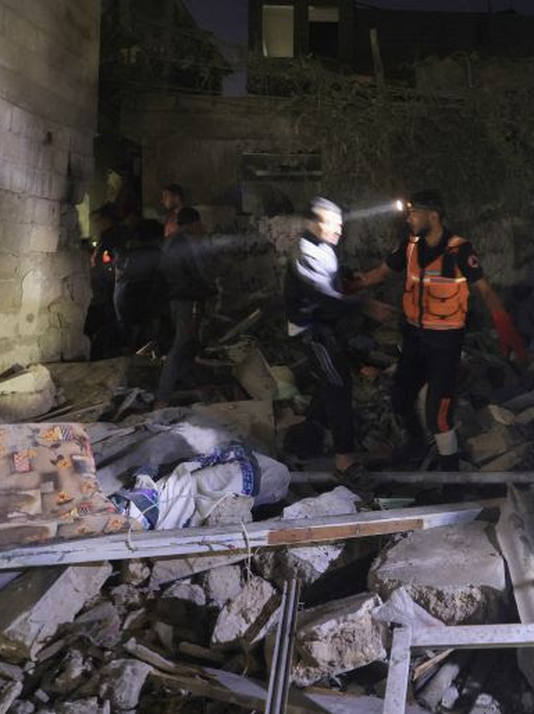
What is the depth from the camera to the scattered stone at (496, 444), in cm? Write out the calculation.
Edge pixels: (469, 455), (517, 432)
Actual size across the line of sight ≈ 38.4 cm
Size in pixels = √((517 - 469)² + (455 - 432)²) = 53 px
Focal length ≈ 640 px
Distance from the camera = focal length × actual size / size in pixels = 640 × 38.4 / 53 = 463.7 cm
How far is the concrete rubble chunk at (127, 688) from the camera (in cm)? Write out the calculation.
Edge pixels: (124, 658), (124, 712)
Actual size across the line of sight ≈ 22.2 cm
Size in pixels = 712 - 658 = 54 px
Distance from the camera = focal length × actual size / size in pixels = 640 × 22.2 / 54 = 263.1 cm
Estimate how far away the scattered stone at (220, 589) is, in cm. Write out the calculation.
Edge pixels: (220, 566), (220, 607)
Actual size across the line of sight ≈ 21.1 cm
Size in pixels = 607 - 566 = 41 px
Distance from the camera = focal length × actual size / size in pixels = 640 × 21.1 / 41 = 329.4 cm
